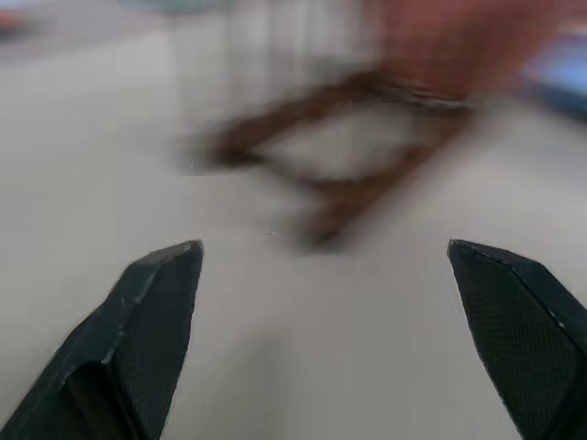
3D dist the spot at <506, 376> to the spot at <198, 253>: 79 millimetres
camera range to the spot at <198, 253>: 100 millimetres
measured depth of the spot at <133, 319>: 63 millimetres
straight-line distance the spot at <240, 141> to the spot at <141, 415>: 194 millimetres
